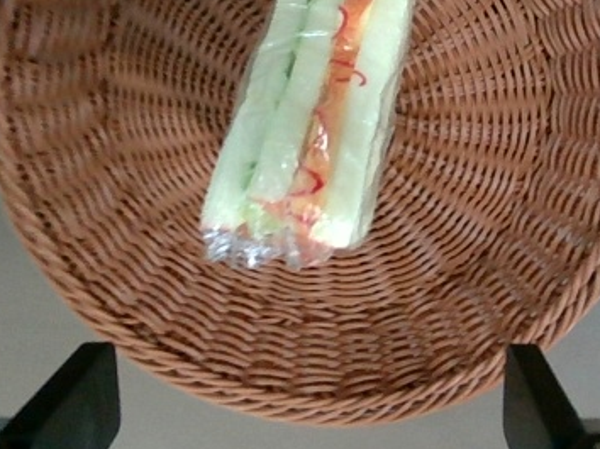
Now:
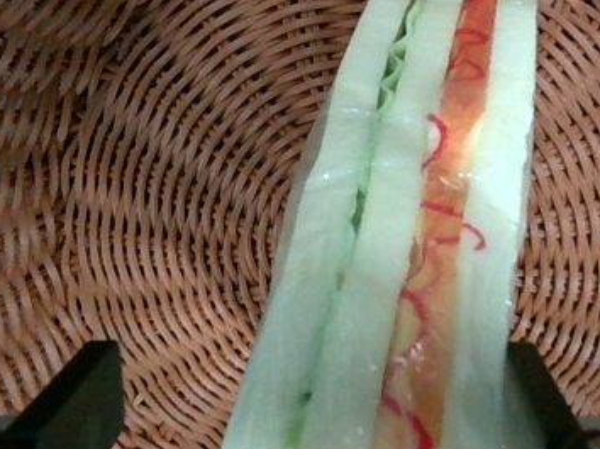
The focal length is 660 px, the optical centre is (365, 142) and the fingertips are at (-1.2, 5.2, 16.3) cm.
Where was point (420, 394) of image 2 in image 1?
[318, 161]
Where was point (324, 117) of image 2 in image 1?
[273, 9]
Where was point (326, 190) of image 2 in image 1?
[270, 52]
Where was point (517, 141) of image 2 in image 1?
[394, 21]
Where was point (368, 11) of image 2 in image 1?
out of view
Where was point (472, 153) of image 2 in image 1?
[363, 28]
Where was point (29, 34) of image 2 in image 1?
out of view
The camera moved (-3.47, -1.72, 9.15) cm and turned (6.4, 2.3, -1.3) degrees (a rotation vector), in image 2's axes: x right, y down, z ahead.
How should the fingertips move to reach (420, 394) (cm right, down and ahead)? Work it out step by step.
Match in image 1: (318, 161)
Lens distortion: small
Corrected for the turn = (318, 161) rotated by (-6.4, -2.3, 1.3) degrees = (289, 234)
Disparity in y = 234 - 394 = -160 px
Pixels from centre = 234 - 142 = 92 px
Depth = (focal length * move down - pixels from centre * move ahead) / disparity = (660 * (-1.72) - 92 * 9.15) / (-160) = (-1135.2 - 841.8) / (-160) = -1977 / (-160) = 12.4 cm
Right of the camera = (x - centre x) * depth / focal length = (420 - 365) * 12.4 / 660 = 1.0 cm
Down from the camera = (y - centre y) * depth / focal length = (394 - 142) * 12.4 / 660 = 4.7 cm
Offset = (right, down, depth) - fingertips = (1.0, 4.7, 12.4) - (-1.2, 5.2, 16.3) = (2.2, -0.5, -3.9) cm
If I closed now, would that point be between the fingertips? maybe
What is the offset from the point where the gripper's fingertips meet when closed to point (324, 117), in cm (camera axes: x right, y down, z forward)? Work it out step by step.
Match in image 1: (273, 9)
Lens distortion: small
Corrected for the turn = (273, 9) rotated by (-6.4, -2.3, 1.3) degrees = (250, 81)
Disparity in x = 250 - 324 = -74 px
Pixels from centre = 250 - 365 = -115 px
Depth = (focal length * move right - pixels from centre * move ahead) / disparity = (660 * (-3.47) - (-115) * 9.15) / (-74) = (-2290.2 - (-1052.25)) / (-74) = -1237.95 / (-74) = 16.7 cm
Right of the camera = (x - centre x) * depth / focal length = (324 - 365) * 16.7 / 660 = -1.0 cm
Down from the camera = (y - centre y) * depth / focal length = (117 - 142) * 16.7 / 660 = -0.6 cm
Offset = (right, down, depth) - fingertips = (-1.0, -0.6, 16.7) - (-1.2, 5.2, 16.3) = (0.2, -5.8, 0.4) cm
If I closed now, would that point be between the fingertips? no
